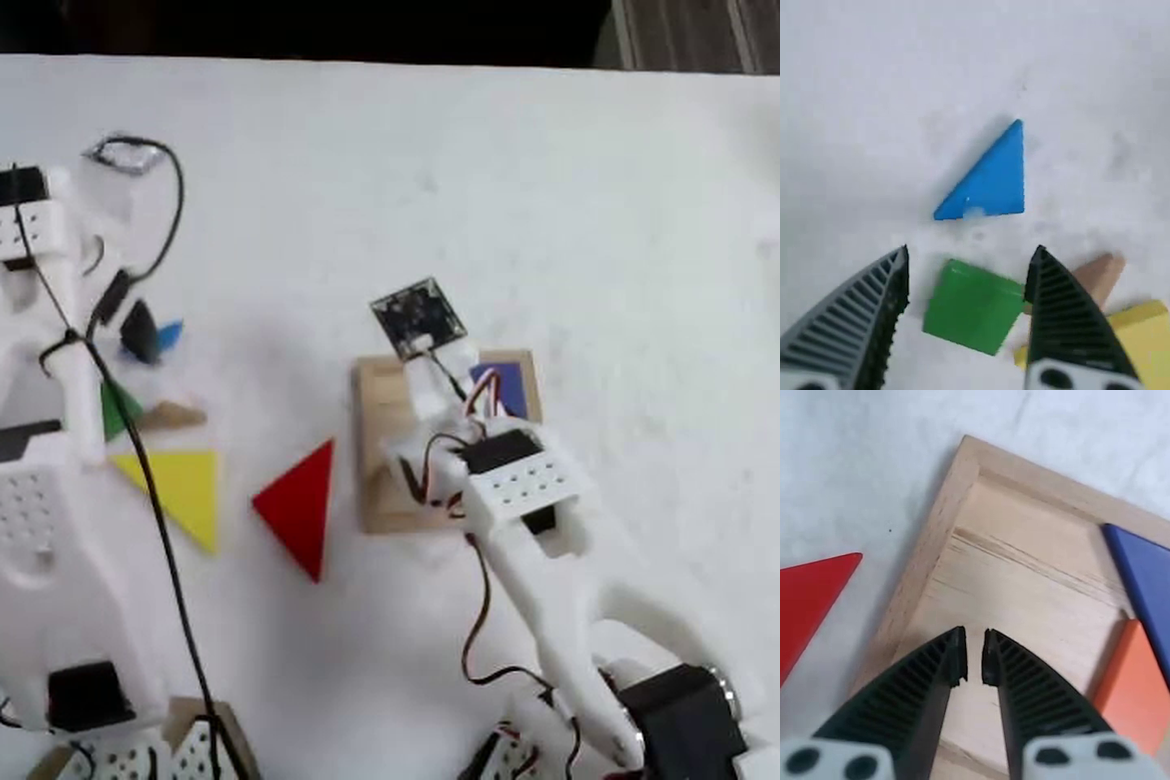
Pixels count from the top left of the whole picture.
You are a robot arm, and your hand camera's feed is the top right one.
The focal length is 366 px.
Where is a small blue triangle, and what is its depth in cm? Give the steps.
Pixel: (990, 183)
Edges: (973, 166), (1024, 210)
Apparent span = √((1024 - 973)² + (210 - 166)²) = 67 px
Real span ≈ 2.5 cm
Depth = focal length · real span / apparent span = 366 · 2.5 / 67 = 13.7 cm
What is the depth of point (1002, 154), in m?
0.12
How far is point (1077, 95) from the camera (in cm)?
12.4
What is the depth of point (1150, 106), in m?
0.12
